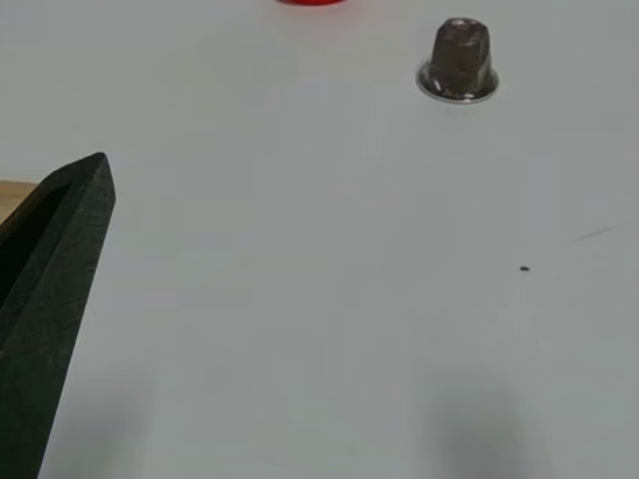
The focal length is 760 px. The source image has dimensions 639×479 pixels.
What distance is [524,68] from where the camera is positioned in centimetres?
35.2

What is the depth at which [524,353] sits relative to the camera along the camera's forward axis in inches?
9.18

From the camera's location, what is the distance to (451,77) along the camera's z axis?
12.91 inches

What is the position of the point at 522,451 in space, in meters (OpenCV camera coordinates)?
(0.056, 0.058, 0.209)

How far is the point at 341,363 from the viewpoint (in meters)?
0.232

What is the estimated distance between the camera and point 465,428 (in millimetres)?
215

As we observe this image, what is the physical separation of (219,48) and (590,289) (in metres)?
0.214

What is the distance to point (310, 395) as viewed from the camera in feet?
0.736

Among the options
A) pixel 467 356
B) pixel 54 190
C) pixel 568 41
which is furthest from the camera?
pixel 568 41

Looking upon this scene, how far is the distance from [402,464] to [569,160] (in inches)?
6.06

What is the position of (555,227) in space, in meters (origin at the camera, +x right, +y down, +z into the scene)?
(0.086, -0.004, 0.274)

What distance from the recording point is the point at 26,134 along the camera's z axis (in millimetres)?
320

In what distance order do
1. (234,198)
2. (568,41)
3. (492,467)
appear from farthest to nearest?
(568,41)
(234,198)
(492,467)

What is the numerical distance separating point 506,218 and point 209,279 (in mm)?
110

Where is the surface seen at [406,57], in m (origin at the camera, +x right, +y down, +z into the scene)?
(0.042, -0.088, 0.361)

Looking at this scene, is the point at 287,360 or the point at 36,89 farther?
the point at 36,89

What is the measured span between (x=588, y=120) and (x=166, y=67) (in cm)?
19.4

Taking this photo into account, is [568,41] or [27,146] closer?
[27,146]

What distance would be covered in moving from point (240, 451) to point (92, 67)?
0.726 ft

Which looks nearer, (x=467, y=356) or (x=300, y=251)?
(x=467, y=356)

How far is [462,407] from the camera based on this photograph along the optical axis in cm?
22.0

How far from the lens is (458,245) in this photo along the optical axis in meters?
0.268

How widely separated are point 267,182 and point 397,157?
0.054 m
